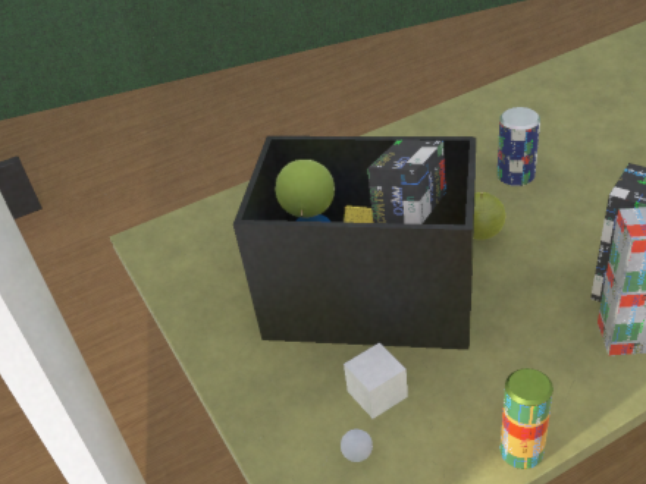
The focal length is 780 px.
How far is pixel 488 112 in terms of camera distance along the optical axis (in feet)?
5.005

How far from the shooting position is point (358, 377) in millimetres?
985

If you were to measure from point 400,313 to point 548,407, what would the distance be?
261 mm

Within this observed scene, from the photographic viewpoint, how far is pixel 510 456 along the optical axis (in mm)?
913

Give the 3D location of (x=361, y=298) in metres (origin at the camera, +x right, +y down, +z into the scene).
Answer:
(0.053, 0.076, 1.041)

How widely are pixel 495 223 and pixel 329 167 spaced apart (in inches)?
10.89

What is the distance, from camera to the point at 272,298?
1070 millimetres

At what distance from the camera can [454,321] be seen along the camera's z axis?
1041 millimetres

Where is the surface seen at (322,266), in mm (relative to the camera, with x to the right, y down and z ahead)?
(-1, 32, 1013)

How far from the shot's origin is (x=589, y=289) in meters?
1.135

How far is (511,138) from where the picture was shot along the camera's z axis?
127.6 centimetres

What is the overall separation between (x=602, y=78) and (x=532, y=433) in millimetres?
953

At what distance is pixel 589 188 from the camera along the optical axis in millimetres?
1313

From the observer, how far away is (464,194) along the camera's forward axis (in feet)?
3.726

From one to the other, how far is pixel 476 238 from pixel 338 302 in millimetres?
294

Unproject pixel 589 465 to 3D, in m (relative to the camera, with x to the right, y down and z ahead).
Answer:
(0.615, 0.516, 1.747)
